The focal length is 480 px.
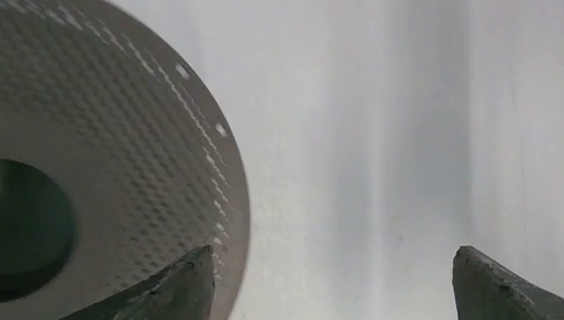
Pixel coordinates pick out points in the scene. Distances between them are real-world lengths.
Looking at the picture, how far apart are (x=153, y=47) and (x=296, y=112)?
11.6cm

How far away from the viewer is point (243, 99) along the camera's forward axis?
292mm

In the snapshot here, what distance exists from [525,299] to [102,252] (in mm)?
162

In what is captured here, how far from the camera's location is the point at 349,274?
0.32 metres

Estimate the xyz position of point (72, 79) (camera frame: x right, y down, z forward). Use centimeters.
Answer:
(-7.9, -3.0, 19.6)

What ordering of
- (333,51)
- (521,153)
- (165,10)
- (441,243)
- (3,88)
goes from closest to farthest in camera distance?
(3,88), (165,10), (333,51), (441,243), (521,153)

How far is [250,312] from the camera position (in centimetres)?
29.1

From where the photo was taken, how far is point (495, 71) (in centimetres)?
36.9

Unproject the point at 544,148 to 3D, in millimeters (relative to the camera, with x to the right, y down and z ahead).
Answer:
(225, -10, 392)

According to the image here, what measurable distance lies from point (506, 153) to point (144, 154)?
11.47 inches

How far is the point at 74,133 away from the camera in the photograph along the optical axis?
0.643 feet

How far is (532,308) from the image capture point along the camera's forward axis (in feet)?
0.29

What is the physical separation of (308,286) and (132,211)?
0.14 m

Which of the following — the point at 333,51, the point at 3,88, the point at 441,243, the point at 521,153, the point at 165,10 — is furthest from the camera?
the point at 521,153

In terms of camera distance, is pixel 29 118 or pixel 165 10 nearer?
pixel 29 118

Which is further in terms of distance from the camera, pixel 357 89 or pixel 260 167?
pixel 357 89

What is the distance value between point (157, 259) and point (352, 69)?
0.595ft

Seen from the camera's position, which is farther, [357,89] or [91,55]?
[357,89]

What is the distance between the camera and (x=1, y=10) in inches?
7.37

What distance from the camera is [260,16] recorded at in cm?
29.7

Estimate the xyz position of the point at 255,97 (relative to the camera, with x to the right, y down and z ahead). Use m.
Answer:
(-0.015, -0.037, 0.295)

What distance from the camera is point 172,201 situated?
0.21 m

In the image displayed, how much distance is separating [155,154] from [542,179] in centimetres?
33.1
